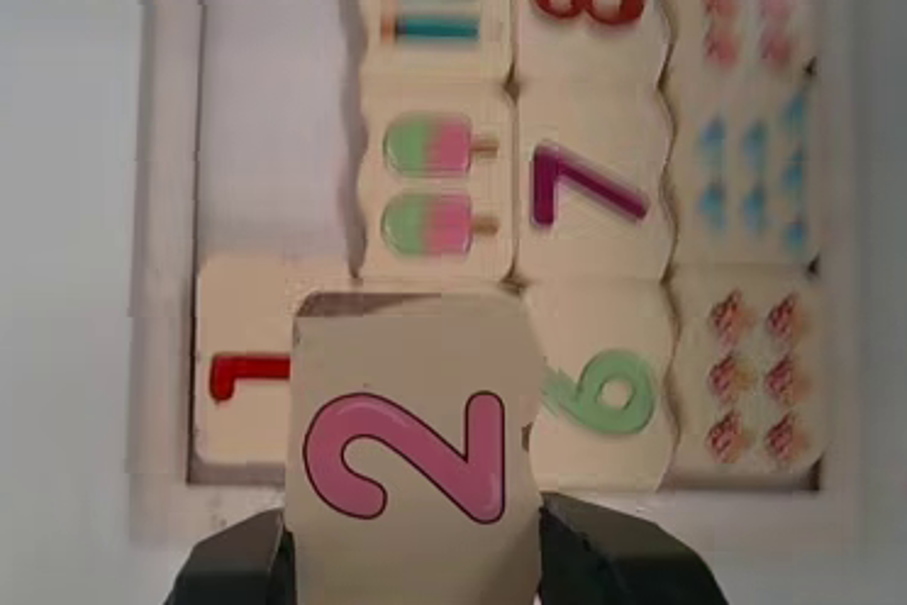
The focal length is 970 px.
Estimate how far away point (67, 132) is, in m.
0.170
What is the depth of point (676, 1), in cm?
17.4
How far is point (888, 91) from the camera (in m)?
0.180
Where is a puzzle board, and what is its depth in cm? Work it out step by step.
Position in the image: (537, 74)
Edges: (140, 198), (852, 198)
Span in the image = 852 − 140 = 712 px
Actual span ≈ 13.0 cm
Depth = focal length × actual span / span in the image = 970 × 13.0 / 712 = 17.7 cm
